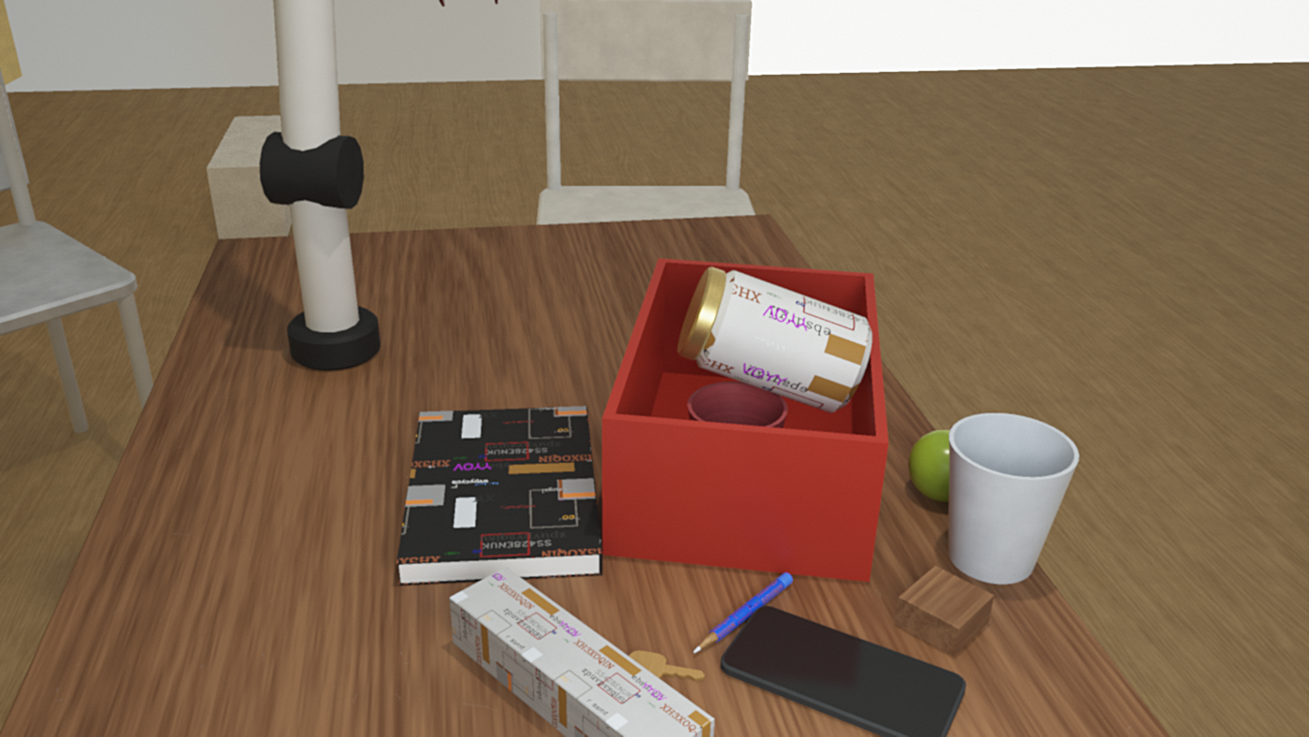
Prompt: What distance is the pen at pixel (745, 611) from the camera at? Answer in m.
Response: About 0.784 m.

Prompt: Find the depth of the book at pixel (500, 497). Answer in m.
Response: About 0.880 m.

Prompt: How far away does the key at pixel (661, 667) sit from the point where this was shot? Answer in m.
Response: About 0.740 m.

Prompt: What's the range from the camera to the surface at (413, 458)? Answer in m.
Response: About 0.926 m.

